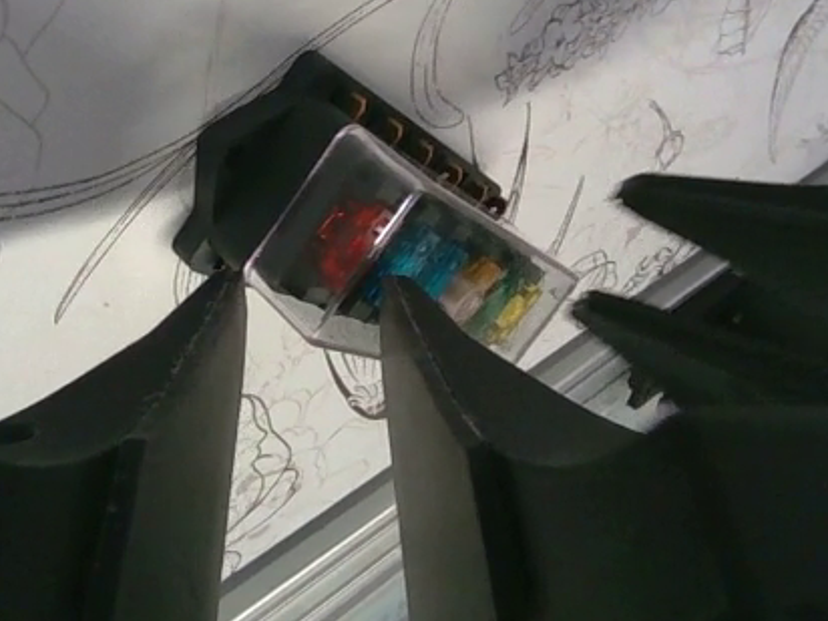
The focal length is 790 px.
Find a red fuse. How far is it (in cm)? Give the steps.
Location: (346, 236)
Opposite edges: (320, 274), (369, 203)
Size in pixels = sqrt((369 - 320)**2 + (274 - 203)**2) = 86 px
Physical size ~ 1.6 cm
Distance from the camera = focal length * physical size / size in pixels = 790 * 1.6 / 86 = 14.7 cm
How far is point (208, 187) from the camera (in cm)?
15.9
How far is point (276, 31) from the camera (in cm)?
15.5
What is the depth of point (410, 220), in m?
0.153
